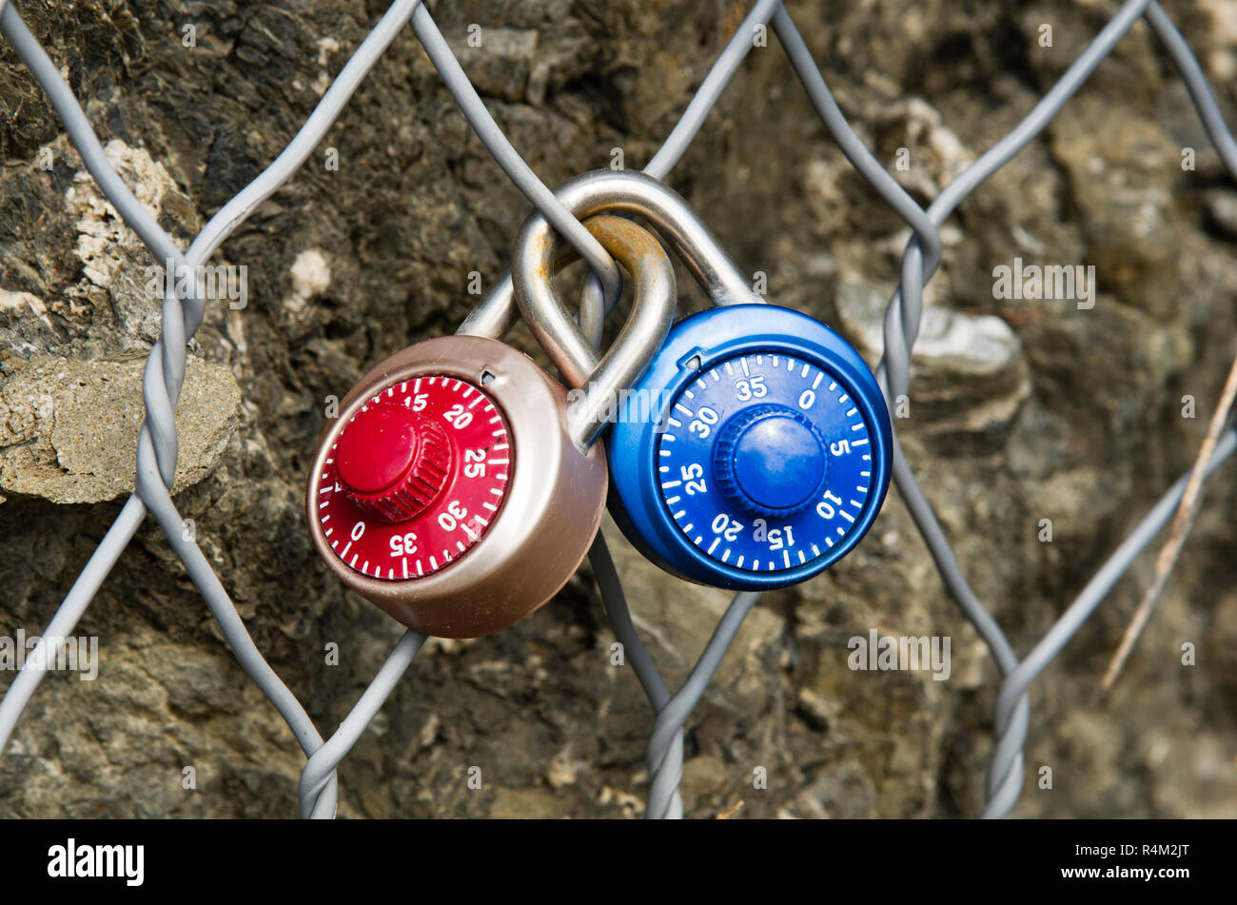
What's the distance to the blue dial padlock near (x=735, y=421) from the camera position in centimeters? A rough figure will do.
About 25 cm.
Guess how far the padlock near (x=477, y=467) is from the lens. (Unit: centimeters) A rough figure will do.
About 25 cm.
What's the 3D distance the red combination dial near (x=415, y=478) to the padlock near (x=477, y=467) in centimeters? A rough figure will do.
About 1 cm.
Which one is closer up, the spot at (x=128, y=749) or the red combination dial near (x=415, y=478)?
The red combination dial near (x=415, y=478).
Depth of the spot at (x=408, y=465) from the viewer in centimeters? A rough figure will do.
About 24 cm.
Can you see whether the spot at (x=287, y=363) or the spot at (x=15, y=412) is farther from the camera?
The spot at (x=287, y=363).
